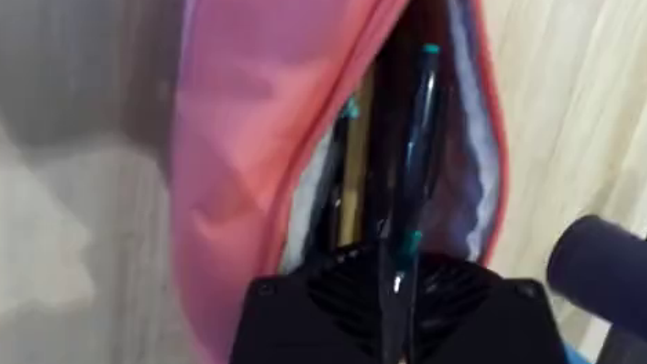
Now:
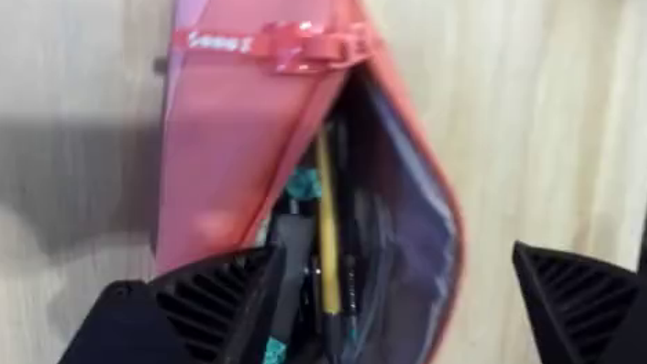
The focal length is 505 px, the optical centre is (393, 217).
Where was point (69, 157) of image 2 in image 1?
[56, 29]
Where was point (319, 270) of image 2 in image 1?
[340, 199]
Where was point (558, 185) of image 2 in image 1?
[595, 132]
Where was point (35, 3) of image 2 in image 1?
out of view
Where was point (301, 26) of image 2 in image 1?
out of view
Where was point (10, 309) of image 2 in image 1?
out of view
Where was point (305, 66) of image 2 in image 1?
out of view
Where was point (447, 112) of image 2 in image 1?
[499, 33]
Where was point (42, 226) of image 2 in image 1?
[20, 111]
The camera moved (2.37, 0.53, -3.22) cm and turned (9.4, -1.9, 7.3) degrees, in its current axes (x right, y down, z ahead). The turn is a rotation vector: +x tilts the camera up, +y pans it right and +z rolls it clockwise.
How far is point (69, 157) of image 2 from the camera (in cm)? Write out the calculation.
Match in image 1: (56, 29)
Lens distortion: small
Corrected for the turn = (56, 29) rotated by (-9.4, 1.9, -7.3) degrees = (77, 161)
Disparity in x = 77 - 69 = 8 px, too small to triangulate
Depth ≈ 22.4 cm
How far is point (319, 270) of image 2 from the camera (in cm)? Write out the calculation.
Match in image 1: (340, 199)
Lens distortion: small
Corrected for the turn = (340, 199) rotated by (-9.4, 1.9, -7.3) degrees = (360, 288)
Disparity in x = 360 - 319 = 41 px
Pixels from centre = 360 - 393 = -33 px
Depth = (focal length * move right - pixels from centre * move ahead) / disparity = (505 * 2.37 - (-33) * (-3.22)) / 41 = (1196.85 - 106.26) / 41 = 1090.59 / 41 = 26.6 cm
